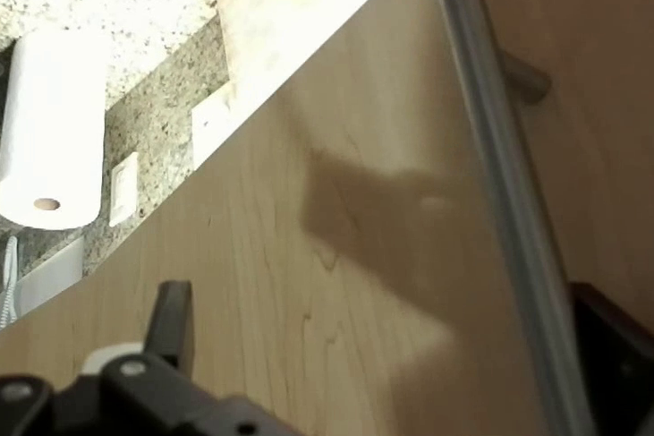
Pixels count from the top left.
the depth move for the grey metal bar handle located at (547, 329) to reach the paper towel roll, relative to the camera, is farther
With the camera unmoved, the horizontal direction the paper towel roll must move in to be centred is right.
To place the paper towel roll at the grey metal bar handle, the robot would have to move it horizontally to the right in the image.
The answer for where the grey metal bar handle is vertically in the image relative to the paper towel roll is down.
